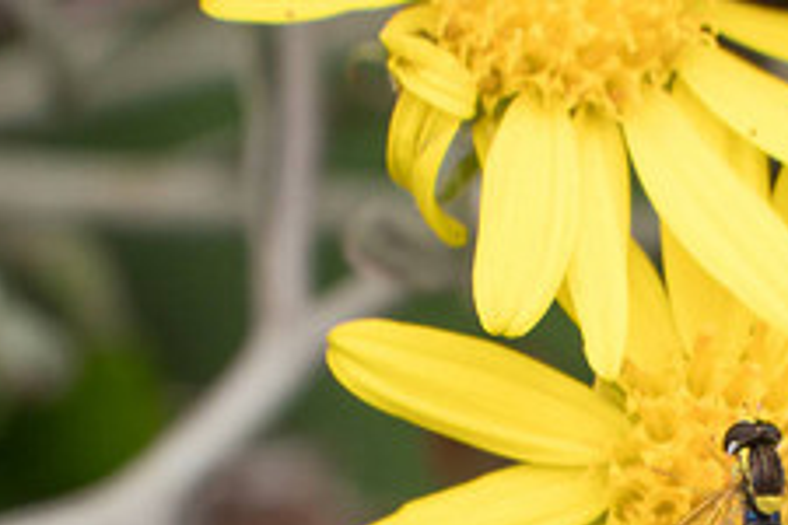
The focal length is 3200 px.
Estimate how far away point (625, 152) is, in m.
0.135
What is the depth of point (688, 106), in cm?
13.6
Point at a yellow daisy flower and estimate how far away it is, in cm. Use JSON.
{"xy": [674, 477], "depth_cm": 13.6}
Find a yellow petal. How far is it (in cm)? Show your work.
Pixel: (474, 393)
Edges: (330, 344), (614, 439)
Size in pixels = √((614 − 330)² + (439 − 344)²) = 299 px
Actual size ≈ 1.2 cm
Depth = focal length × actual size / size in pixels = 3200 × 1.2 / 299 = 12.8 cm
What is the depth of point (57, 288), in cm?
18.0
